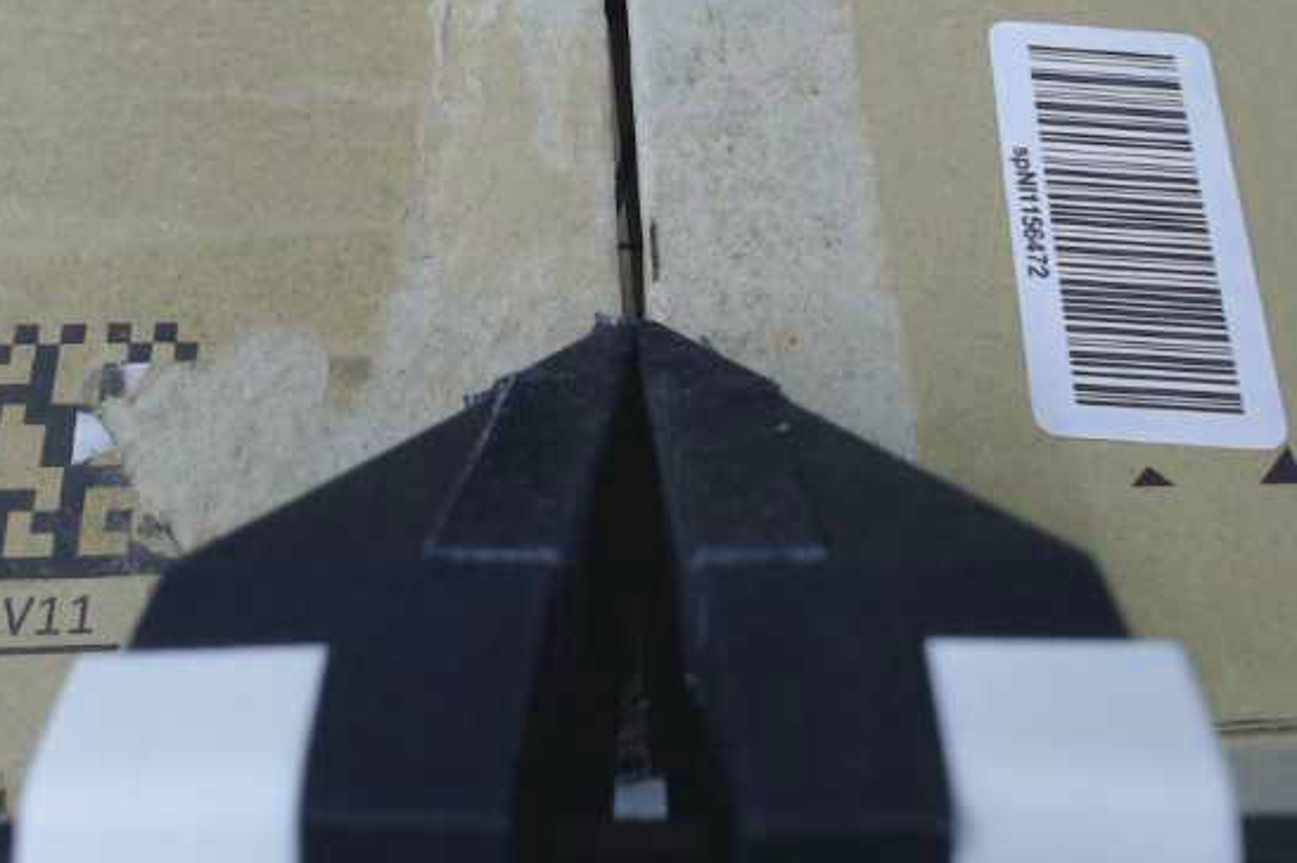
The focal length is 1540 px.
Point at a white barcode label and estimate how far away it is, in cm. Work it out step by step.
Position in the image: (1132, 226)
Edge pixels: (1014, 250), (1243, 223)
Apparent span = √((1243 - 1014)² + (250 - 223)²) = 231 px
Actual span ≈ 2.9 cm
Depth = focal length × actual span / apparent span = 1540 × 2.9 / 231 = 19.3 cm
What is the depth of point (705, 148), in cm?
18.9
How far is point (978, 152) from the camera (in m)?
0.191
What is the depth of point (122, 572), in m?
0.161
